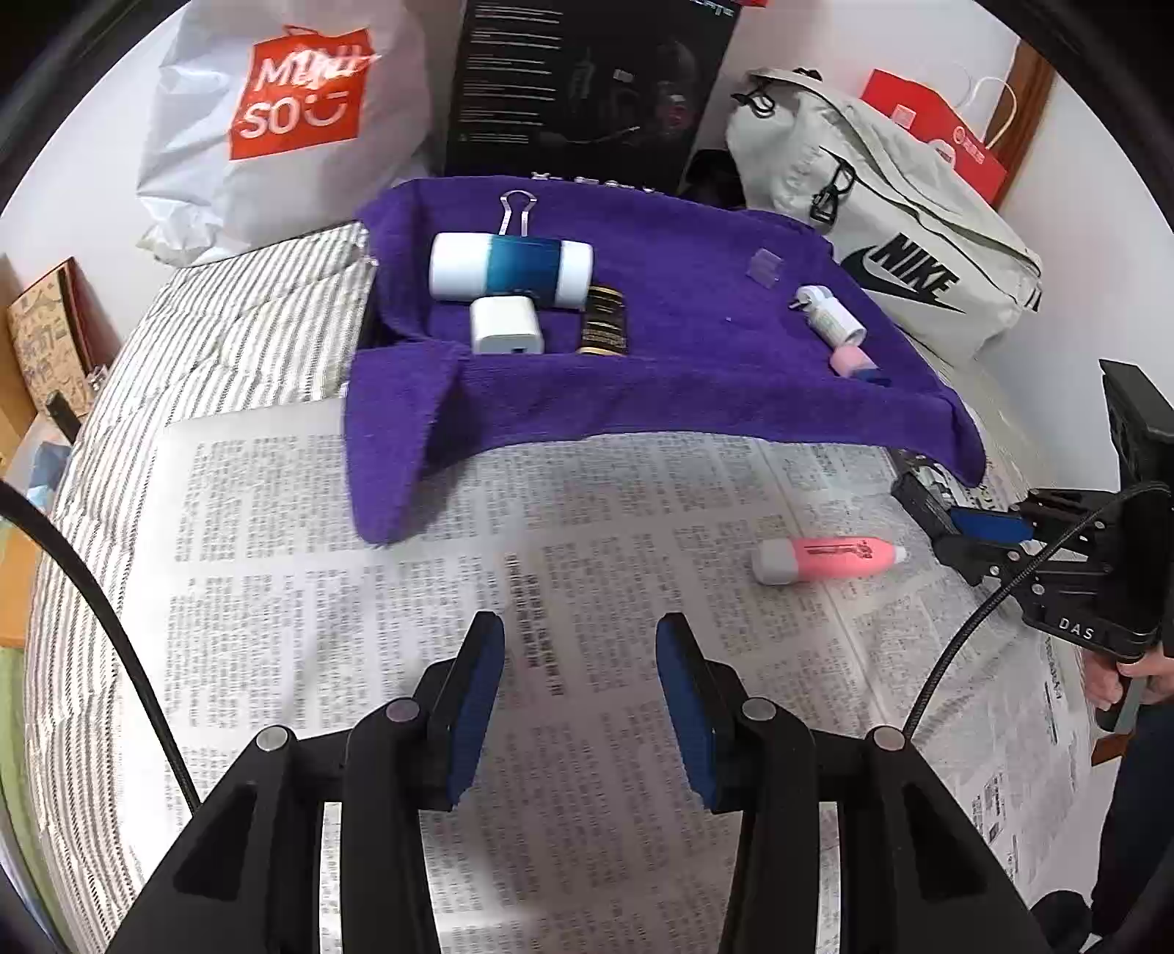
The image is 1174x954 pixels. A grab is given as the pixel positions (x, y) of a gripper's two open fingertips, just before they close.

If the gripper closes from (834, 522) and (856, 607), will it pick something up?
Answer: Yes

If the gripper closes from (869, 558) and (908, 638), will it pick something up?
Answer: No

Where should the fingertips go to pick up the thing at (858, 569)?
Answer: [[825, 524], [851, 603]]

